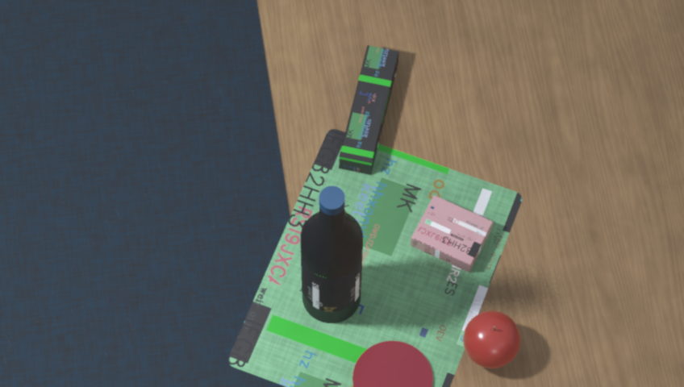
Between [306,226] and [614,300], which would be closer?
[306,226]

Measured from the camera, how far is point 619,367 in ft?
8.64

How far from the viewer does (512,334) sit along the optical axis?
2588mm

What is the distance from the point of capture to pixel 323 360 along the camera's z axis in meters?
2.63

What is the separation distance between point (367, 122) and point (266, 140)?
767 millimetres

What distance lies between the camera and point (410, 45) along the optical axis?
9.286 ft

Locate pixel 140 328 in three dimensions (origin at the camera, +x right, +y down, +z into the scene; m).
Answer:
(-0.325, 0.218, 3.342)

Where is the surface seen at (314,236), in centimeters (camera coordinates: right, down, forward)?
(-3.2, 5.1, 246.9)

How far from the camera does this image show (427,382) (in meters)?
2.62

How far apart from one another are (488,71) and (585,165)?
0.619ft

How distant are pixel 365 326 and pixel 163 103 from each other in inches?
38.51

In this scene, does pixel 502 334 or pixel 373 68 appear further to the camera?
pixel 373 68

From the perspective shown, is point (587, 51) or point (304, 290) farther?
point (587, 51)

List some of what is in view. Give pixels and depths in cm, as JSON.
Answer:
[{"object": "box", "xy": [451, 233], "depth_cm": 268.3}]

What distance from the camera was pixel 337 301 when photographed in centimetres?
258.9

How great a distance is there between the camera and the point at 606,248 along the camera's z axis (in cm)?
270.4

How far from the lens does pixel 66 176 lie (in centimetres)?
345.6

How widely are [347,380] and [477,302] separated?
0.20 m
